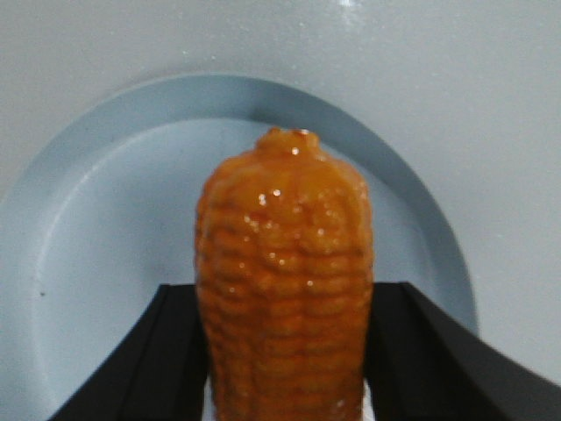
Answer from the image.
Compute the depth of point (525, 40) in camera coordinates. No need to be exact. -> It's about 17cm away.
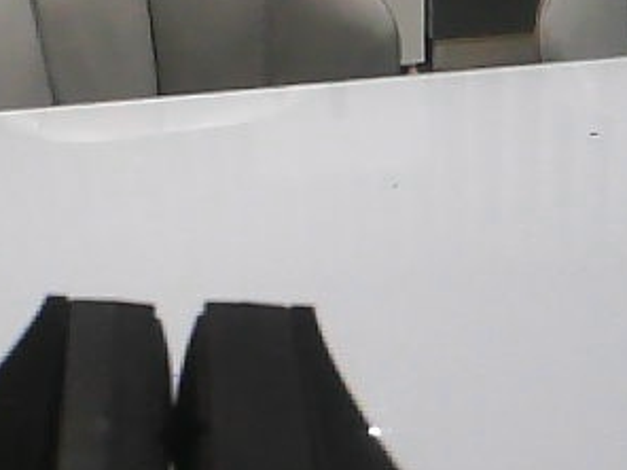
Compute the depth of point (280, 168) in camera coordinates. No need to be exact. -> It's about 75cm away.
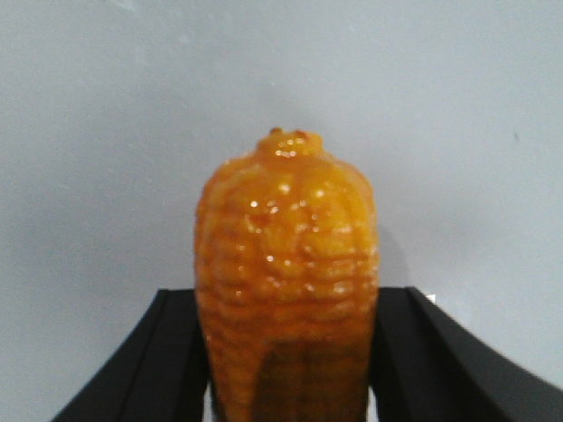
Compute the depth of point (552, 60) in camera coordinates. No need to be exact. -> It's about 14cm away.
